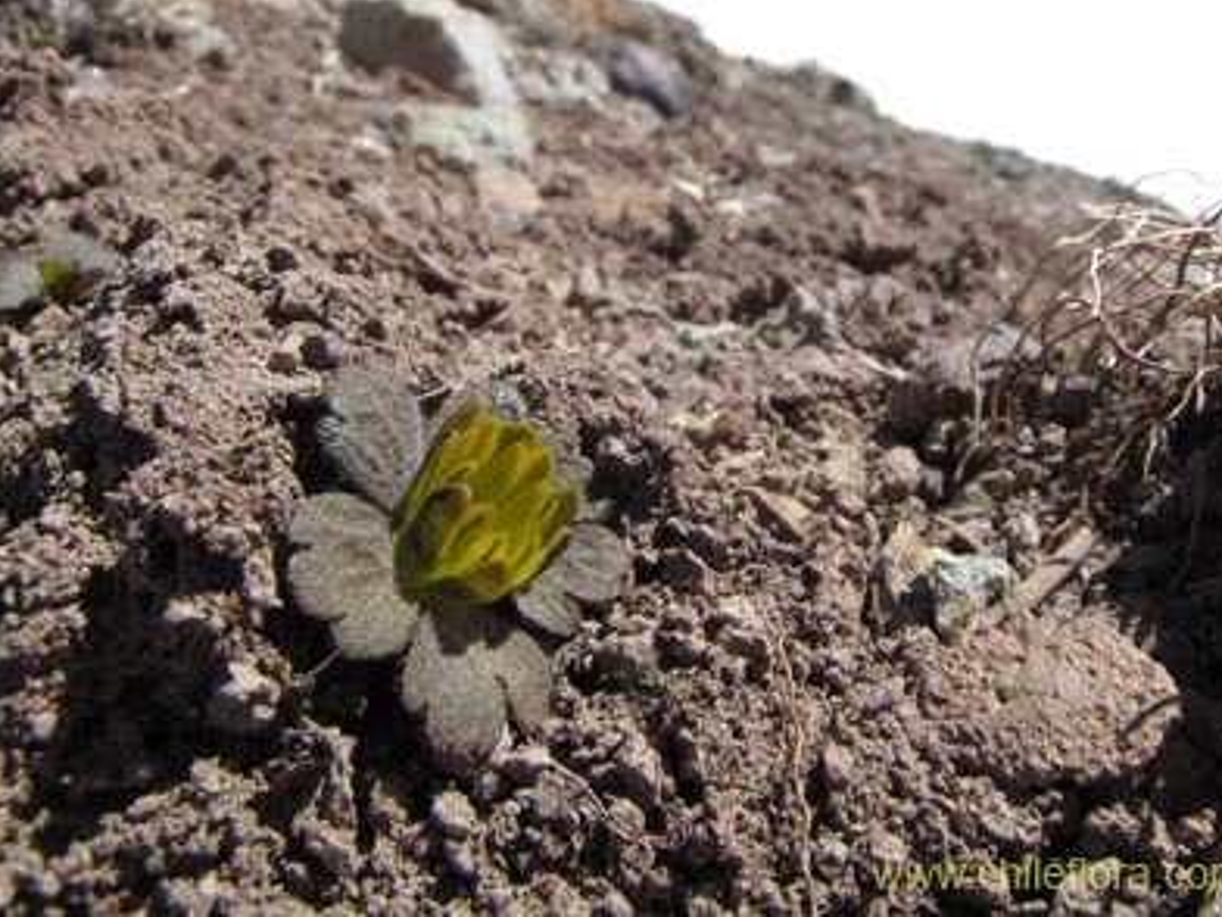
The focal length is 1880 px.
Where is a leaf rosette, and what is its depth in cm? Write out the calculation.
Pixel: (450, 556)
Opposite edges: (360, 366), (528, 731)
Span in pixels = sqrt((528 - 360)**2 + (731 - 366)**2) = 402 px
True span ~ 5.2 cm
Distance = focal length * true span / span in pixels = 1880 * 5.2 / 402 = 24.3 cm
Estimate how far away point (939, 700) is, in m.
0.251
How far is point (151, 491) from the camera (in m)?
0.232
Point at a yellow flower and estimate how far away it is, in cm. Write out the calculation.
Pixel: (481, 513)
Opposite edges: (434, 603), (525, 422)
Span in pixels = sqrt((525 - 434)**2 + (603 - 422)**2) = 203 px
True span ~ 2.6 cm
Distance = focal length * true span / span in pixels = 1880 * 2.6 / 203 = 24.1 cm
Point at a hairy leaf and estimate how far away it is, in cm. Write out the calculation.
Pixel: (350, 575)
Opposite edges: (316, 497), (384, 656)
Span in pixels = sqrt((384 - 316)**2 + (656 - 497)**2) = 173 px
True span ~ 2.2 cm
Distance = focal length * true span / span in pixels = 1880 * 2.2 / 173 = 23.9 cm
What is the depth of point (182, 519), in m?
0.229
